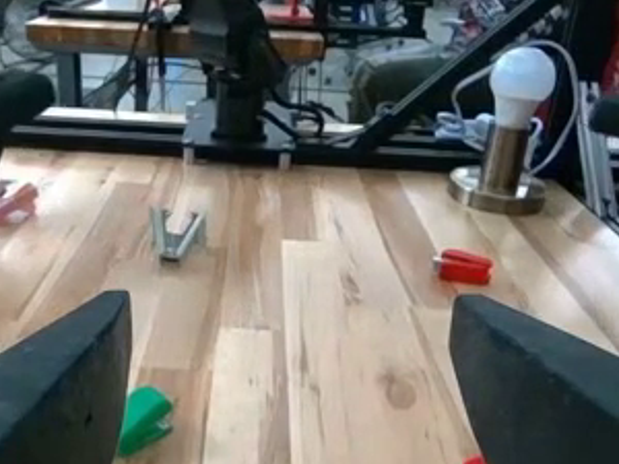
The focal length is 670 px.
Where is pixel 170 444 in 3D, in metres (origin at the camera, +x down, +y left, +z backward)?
(0.113, 0.074, -0.350)

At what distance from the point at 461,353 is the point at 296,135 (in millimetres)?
719

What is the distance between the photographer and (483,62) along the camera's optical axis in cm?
78.6

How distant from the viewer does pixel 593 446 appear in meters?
0.076

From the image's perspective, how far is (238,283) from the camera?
1.707 feet

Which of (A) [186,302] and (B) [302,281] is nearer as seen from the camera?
(A) [186,302]

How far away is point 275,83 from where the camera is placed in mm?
763

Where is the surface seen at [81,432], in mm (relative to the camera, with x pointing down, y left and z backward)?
(25, 28, -80)

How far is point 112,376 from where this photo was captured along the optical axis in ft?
0.301

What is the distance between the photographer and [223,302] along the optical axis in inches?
19.46

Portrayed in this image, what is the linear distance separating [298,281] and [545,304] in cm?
19.3

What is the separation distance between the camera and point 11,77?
19.02 inches

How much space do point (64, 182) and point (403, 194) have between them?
0.364 m

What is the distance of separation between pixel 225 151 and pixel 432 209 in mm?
242

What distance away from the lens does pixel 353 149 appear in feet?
2.666

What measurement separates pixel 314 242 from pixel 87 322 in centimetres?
51.7

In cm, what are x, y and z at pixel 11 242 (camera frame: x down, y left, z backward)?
(0.9, 25.2, -54.0)

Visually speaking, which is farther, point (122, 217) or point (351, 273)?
point (122, 217)

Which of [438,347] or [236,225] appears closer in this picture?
[438,347]

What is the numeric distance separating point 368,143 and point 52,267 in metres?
0.431

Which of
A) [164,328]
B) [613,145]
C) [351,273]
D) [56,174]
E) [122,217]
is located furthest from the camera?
[613,145]

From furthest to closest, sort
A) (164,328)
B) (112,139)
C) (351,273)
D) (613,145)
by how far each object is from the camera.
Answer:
(613,145) > (112,139) > (351,273) > (164,328)

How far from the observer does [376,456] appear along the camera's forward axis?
362 millimetres
